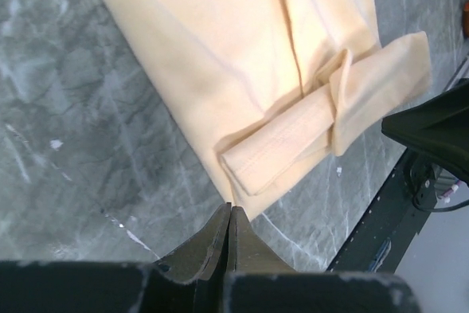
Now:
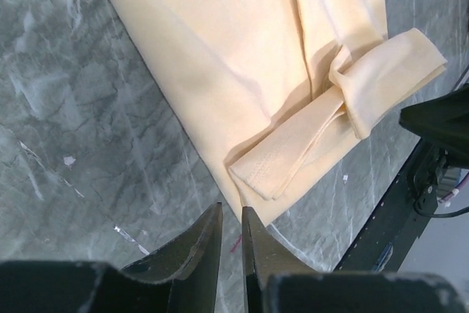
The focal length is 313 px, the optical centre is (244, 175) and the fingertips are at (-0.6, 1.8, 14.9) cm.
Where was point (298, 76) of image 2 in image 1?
[287, 68]
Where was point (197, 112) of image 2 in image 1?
[186, 101]
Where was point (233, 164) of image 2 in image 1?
[225, 153]
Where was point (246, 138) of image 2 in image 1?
[238, 129]
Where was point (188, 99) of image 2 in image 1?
[176, 88]
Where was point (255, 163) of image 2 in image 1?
[246, 157]
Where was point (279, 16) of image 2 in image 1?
[267, 7]
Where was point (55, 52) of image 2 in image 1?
[41, 36]
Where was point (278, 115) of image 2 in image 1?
[270, 110]
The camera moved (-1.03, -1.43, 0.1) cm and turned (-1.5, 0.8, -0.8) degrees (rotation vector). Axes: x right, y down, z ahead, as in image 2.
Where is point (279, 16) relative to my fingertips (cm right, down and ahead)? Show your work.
In image 1: (267, 7)
Lens distortion: small
Corrected for the turn = (267, 7) rotated by (1.5, -0.8, 0.8) degrees = (265, -3)
Disparity in y = -3 - 16 = -19 px
Pixels from centre = -3 - 175 = -178 px
Depth = (focal length · move down - pixels from centre · move ahead) / disparity = (313 · (-1.43) - (-178) · 0.1) / (-19) = (-447.59 - (-17.8)) / (-19) = -429.79 / (-19) = 22.6 cm
Right of the camera = (x - centre x) · depth / focal length = (279 - 244) · 22.6 / 313 = 2.5 cm
Down from the camera = (y - centre y) · depth / focal length = (16 - 175) · 22.6 / 313 = -11.5 cm
Offset = (right, down, depth) - fingertips = (2.5, -11.5, 22.6) - (-0.6, 1.8, 14.9) = (3.1, -13.3, 7.7) cm
Is that point where the fingertips would close? no
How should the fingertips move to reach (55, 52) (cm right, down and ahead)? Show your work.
In image 1: (41, 36)
Lens distortion: small
Corrected for the turn = (41, 36) rotated by (1.5, -0.8, 0.8) degrees = (34, 22)
Disparity in y = 22 - 52 = -30 px
Pixels from centre = 22 - 175 = -153 px
Depth = (focal length · move down - pixels from centre · move ahead) / disparity = (313 · (-1.43) - (-153) · 0.1) / (-30) = (-447.59 - (-15.3)) / (-30) = -432.29 / (-30) = 14.4 cm
Right of the camera ≈ -8.8 cm
Down from the camera ≈ -5.8 cm
Offset = (right, down, depth) - fingertips = (-8.8, -5.8, 14.4) - (-0.6, 1.8, 14.9) = (-8.2, -7.6, -0.5) cm
Is that point where the fingertips would close? no
